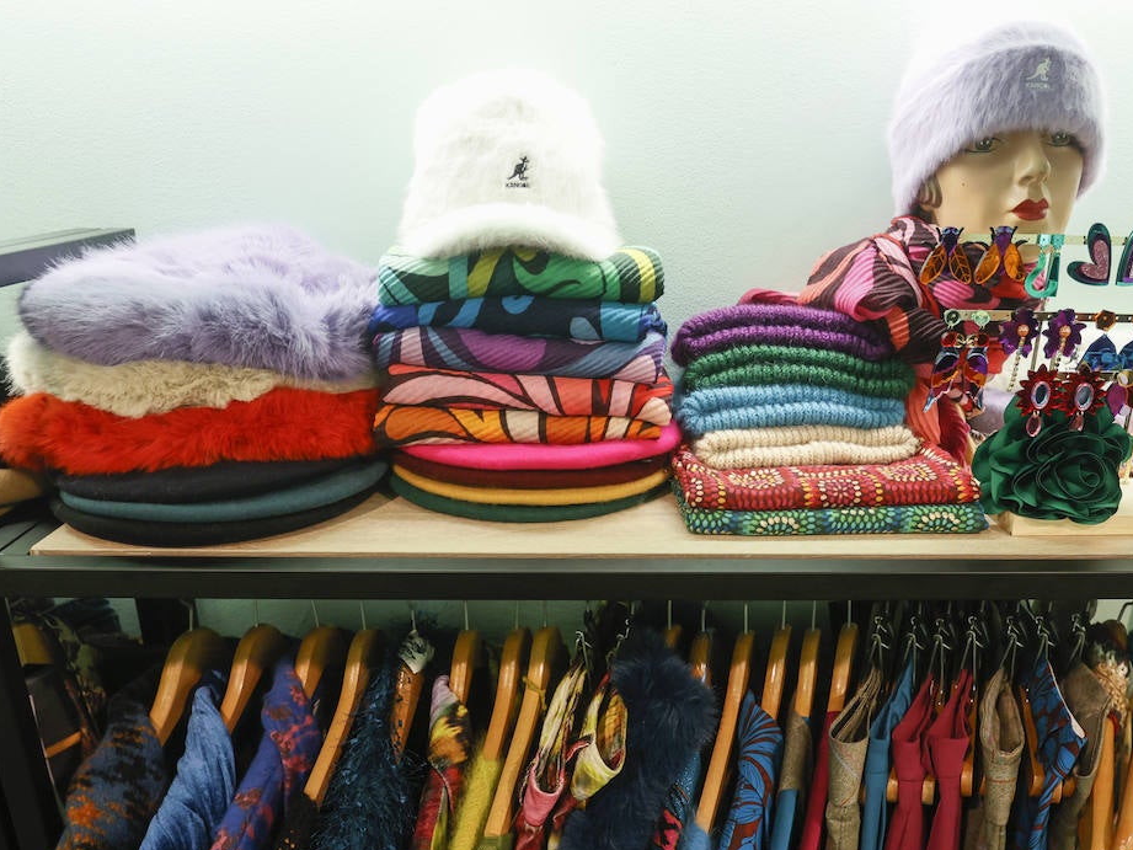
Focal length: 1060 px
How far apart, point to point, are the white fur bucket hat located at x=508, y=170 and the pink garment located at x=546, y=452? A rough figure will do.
0.31 m
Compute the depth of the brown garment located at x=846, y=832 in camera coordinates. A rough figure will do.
1.10 m
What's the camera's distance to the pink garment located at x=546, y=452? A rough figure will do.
1.04 m
